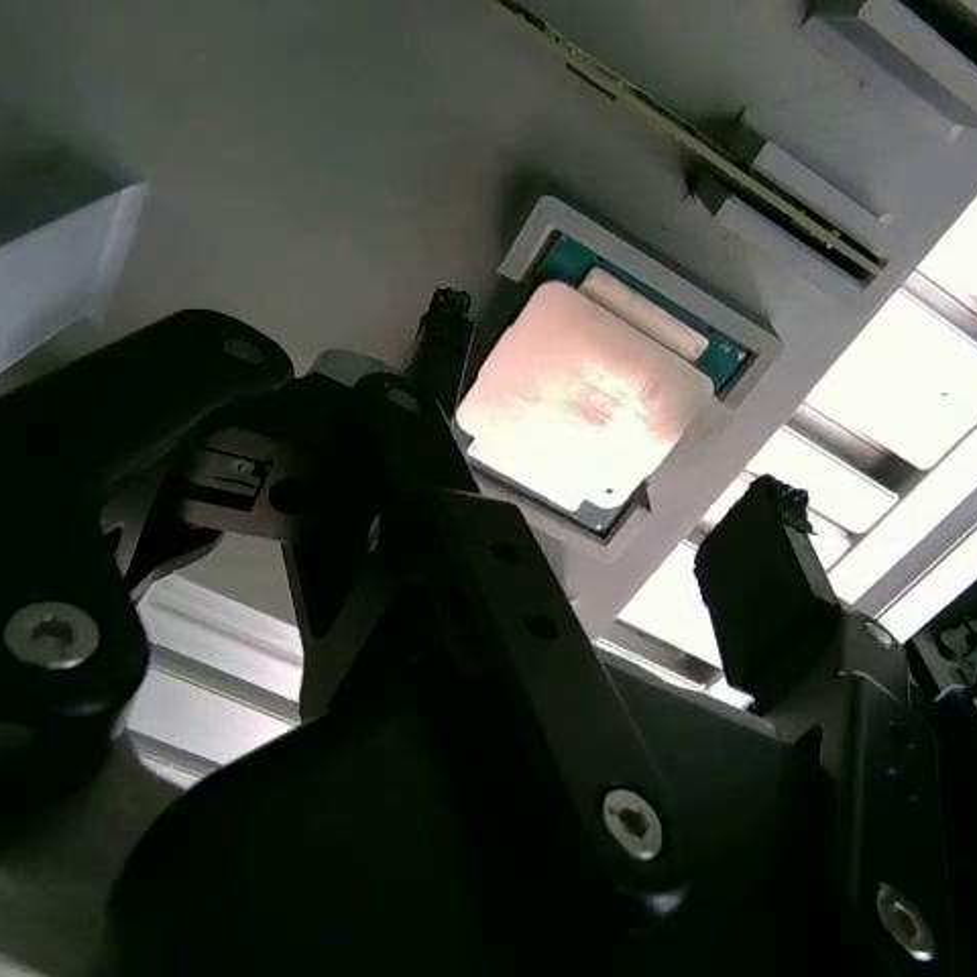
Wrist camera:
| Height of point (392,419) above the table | 73 millimetres |
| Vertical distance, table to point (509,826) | 127 millimetres |
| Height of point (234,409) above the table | 82 millimetres |
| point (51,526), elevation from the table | 110 millimetres |
